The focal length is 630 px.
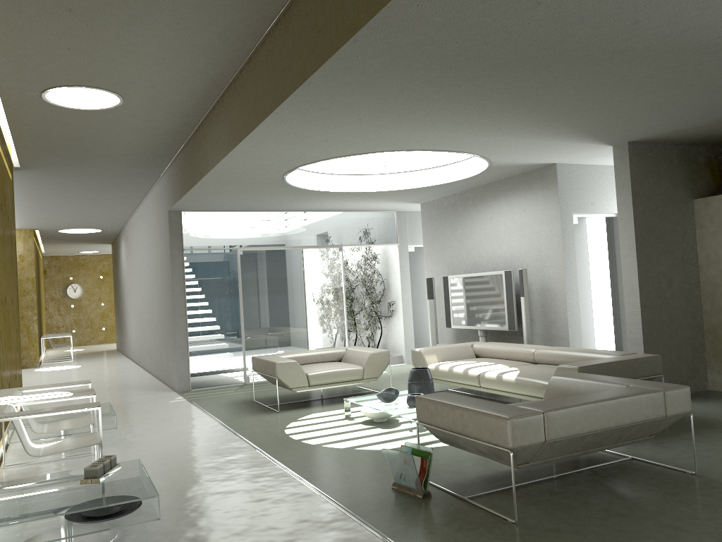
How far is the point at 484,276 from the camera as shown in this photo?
27.8 feet

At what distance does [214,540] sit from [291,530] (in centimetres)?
42

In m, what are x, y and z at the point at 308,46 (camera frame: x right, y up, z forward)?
(-0.34, 1.44, 4.01)

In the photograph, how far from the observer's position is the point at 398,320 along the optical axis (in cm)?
1116

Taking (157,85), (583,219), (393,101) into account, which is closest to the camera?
(393,101)

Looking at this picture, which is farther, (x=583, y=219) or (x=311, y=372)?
(x=583, y=219)

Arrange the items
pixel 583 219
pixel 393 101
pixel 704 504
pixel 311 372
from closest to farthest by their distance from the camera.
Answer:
pixel 704 504, pixel 393 101, pixel 311 372, pixel 583 219

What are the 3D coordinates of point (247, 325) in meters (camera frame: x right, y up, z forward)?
(-1.77, -0.85, 9.74)

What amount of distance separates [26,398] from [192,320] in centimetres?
470

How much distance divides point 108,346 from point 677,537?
2065 centimetres

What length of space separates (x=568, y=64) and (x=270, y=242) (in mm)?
6641

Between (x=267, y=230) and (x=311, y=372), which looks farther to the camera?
(x=267, y=230)

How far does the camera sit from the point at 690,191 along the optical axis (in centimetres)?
691

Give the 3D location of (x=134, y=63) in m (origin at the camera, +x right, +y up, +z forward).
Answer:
(-1.87, 1.71, 5.16)

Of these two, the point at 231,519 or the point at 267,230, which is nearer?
the point at 231,519

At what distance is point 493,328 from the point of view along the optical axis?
8.32m

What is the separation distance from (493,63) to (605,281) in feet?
15.7

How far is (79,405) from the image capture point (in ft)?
13.8

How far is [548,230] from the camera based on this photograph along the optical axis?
7635 millimetres

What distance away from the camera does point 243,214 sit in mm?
9859

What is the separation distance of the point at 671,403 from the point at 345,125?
10.5 feet

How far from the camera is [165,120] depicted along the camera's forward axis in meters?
6.79

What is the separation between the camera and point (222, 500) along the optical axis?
13.5 ft
